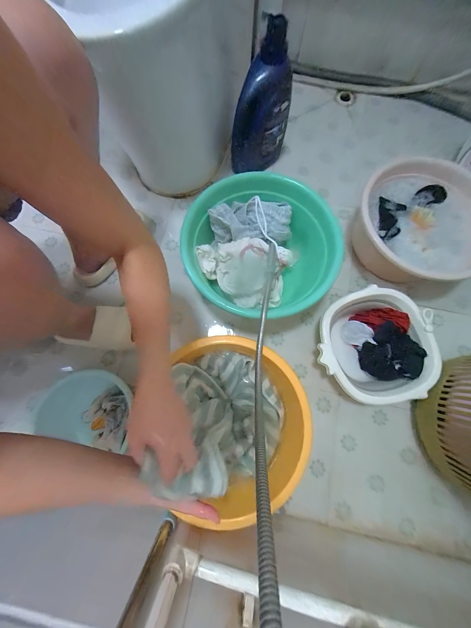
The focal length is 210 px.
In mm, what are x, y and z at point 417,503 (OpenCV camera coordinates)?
(433, 453, 501)

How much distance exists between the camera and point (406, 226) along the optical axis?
57.7cm

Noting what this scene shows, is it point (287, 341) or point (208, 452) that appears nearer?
point (208, 452)

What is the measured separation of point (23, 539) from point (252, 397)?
0.43 meters

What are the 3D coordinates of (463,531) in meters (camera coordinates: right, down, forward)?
(0.529, 0.505, 0.486)

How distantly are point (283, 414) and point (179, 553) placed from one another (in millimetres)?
288

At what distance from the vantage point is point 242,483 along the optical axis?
0.49 metres

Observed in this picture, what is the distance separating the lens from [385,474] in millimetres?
515

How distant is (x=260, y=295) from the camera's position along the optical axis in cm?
56.5

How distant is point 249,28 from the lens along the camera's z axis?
57.5 cm

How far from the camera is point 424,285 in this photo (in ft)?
2.05

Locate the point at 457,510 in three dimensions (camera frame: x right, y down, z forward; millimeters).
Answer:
(528, 465, 498)

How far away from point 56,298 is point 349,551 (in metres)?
0.86

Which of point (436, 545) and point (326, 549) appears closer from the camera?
point (326, 549)

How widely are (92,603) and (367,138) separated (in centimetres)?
132.3

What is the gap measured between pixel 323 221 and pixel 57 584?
844mm

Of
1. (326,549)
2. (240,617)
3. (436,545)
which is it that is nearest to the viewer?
(240,617)

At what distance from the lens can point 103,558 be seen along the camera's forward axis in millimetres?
332

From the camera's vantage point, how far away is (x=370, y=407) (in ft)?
1.82

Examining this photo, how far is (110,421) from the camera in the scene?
48.3 centimetres

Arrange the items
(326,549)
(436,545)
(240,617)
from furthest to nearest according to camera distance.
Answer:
(436,545) > (326,549) > (240,617)

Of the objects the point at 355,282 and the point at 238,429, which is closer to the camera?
the point at 238,429

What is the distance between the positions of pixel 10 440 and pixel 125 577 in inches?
10.79
